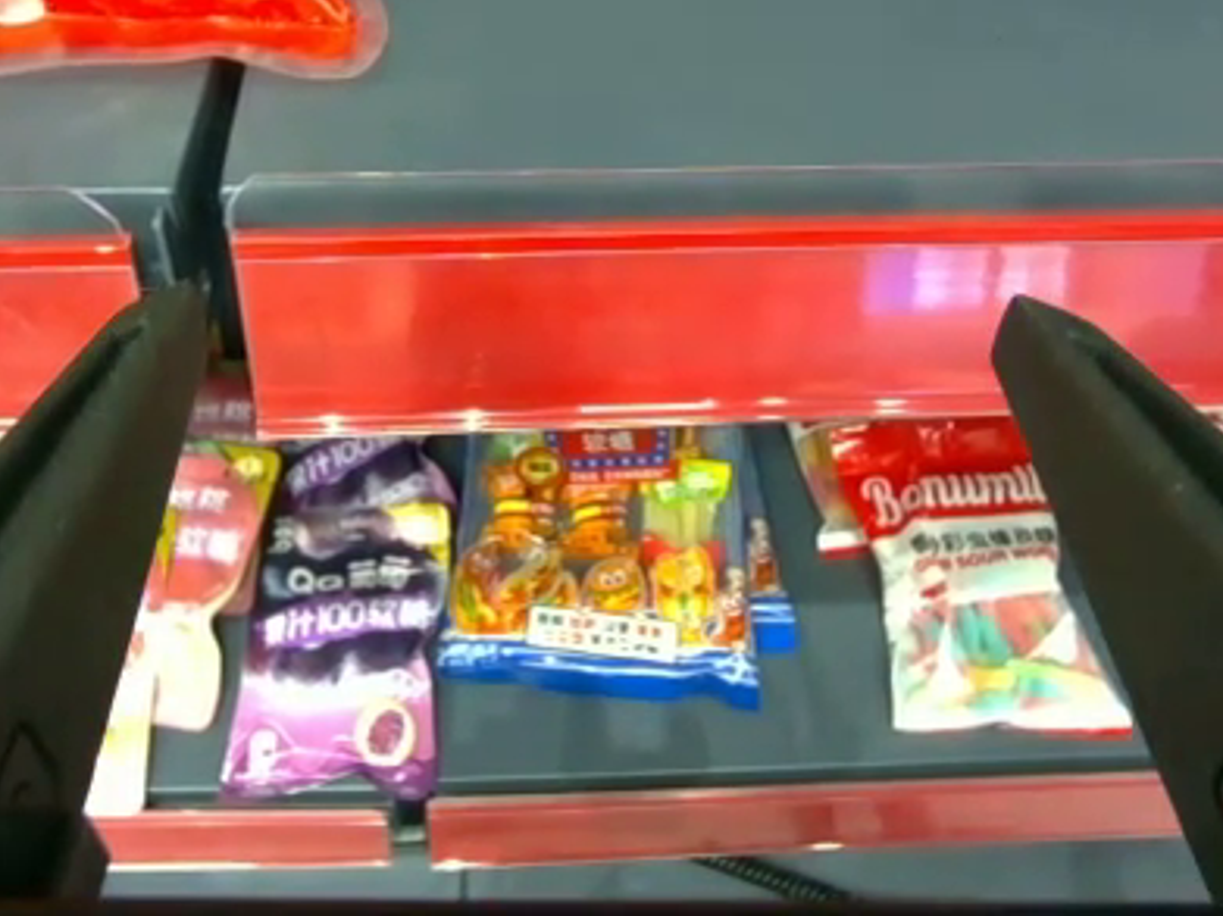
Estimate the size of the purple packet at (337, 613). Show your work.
Physical span ≈ 13.2 cm
Edge pixels: (329, 778), (343, 510)
Apparent span = √((343 - 329)² + (778 - 510)²) = 268 px
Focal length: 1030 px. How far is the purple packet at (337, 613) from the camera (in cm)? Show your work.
Distance from the camera = focal length · physical span / apparent span = 1030 · 13.2 / 268 = 50.7 cm
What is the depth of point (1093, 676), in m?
0.486
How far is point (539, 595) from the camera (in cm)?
48.8
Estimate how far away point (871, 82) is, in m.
0.192
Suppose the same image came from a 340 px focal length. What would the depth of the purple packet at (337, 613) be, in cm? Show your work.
Distance from the camera = focal length · physical span / apparent span = 340 · 13.2 / 268 = 16.7 cm
